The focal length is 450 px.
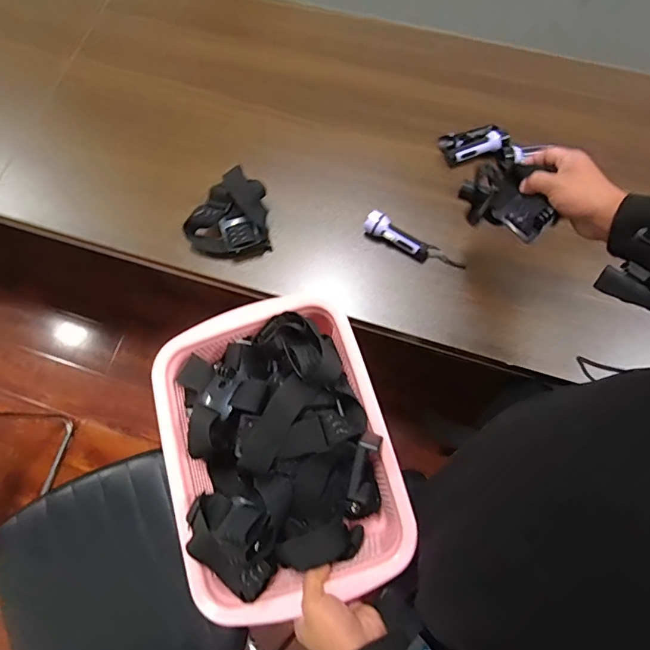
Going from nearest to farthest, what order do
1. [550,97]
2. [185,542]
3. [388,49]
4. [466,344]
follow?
1. [185,542]
2. [466,344]
3. [550,97]
4. [388,49]

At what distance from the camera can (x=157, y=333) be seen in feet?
4.484

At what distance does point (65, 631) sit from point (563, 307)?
100.5 centimetres

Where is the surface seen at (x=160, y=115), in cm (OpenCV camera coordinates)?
(-28.5, -36.4, 78.4)

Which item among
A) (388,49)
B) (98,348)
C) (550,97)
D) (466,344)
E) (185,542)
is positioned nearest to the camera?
(185,542)

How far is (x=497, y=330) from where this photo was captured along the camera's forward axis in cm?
66.6

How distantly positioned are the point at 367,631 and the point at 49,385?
125.2cm

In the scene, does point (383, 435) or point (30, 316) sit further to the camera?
point (30, 316)

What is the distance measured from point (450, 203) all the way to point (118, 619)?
93.9 cm

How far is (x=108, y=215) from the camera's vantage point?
2.459 ft

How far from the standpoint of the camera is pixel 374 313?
684 mm

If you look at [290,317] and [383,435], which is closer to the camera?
[383,435]

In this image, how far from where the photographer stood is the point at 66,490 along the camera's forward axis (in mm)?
860

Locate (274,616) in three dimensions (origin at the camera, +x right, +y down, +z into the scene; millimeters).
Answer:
(-55, 316, 490)

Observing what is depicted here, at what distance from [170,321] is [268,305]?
875 millimetres

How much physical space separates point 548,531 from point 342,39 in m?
0.855

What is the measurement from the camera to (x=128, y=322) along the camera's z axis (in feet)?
4.399

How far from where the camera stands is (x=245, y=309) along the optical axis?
0.588 metres

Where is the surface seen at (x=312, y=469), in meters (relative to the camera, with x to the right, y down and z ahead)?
(-0.015, 0.171, 0.537)

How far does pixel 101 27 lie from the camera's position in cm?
84.0

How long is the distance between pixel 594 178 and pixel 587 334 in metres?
0.248

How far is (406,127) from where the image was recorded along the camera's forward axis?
804 millimetres

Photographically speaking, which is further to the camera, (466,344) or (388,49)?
(388,49)
